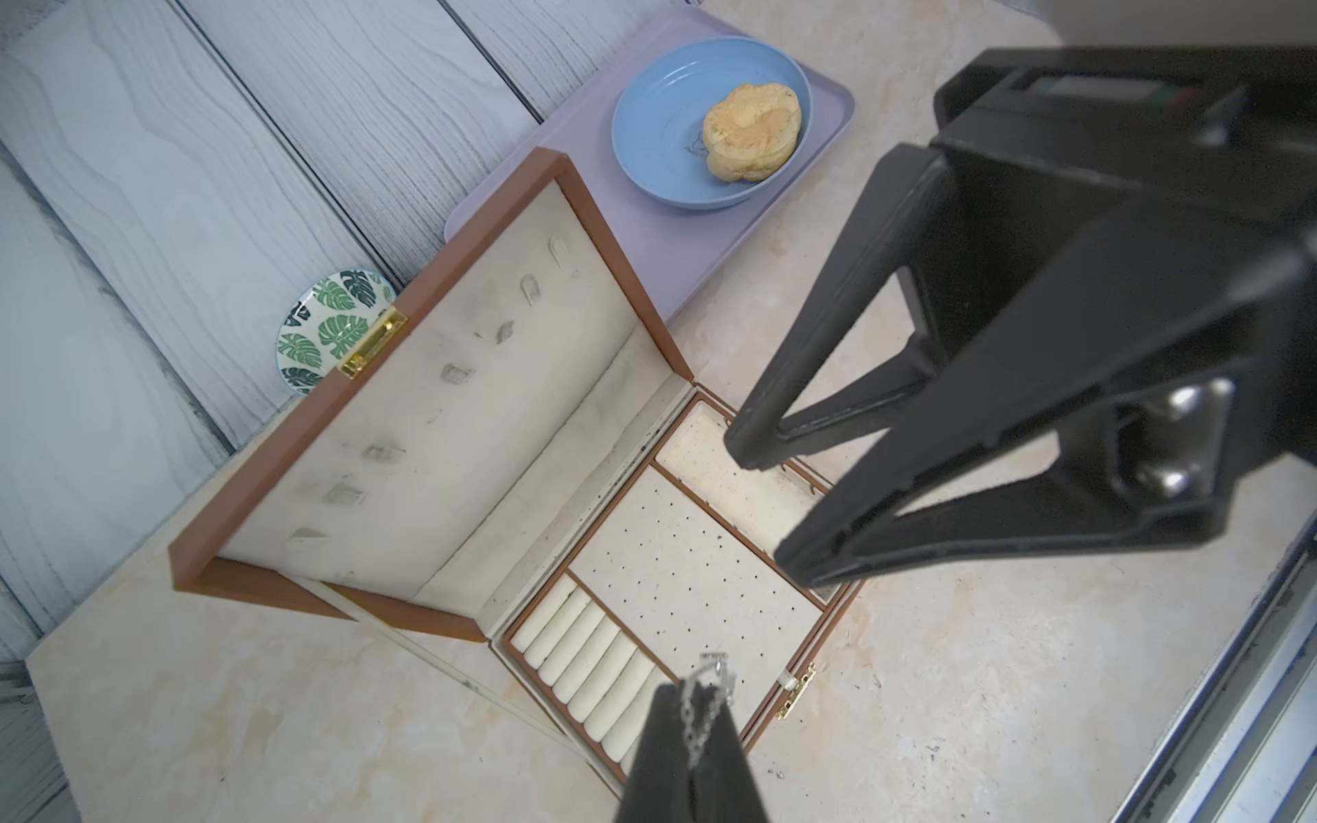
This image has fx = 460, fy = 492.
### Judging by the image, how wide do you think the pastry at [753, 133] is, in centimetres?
about 8.9 cm

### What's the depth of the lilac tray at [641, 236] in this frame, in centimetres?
about 45.6 cm

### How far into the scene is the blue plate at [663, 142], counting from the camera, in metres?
about 0.483 m

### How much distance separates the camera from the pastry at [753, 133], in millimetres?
about 424 mm

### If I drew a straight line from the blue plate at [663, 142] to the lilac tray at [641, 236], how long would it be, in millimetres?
about 108 mm

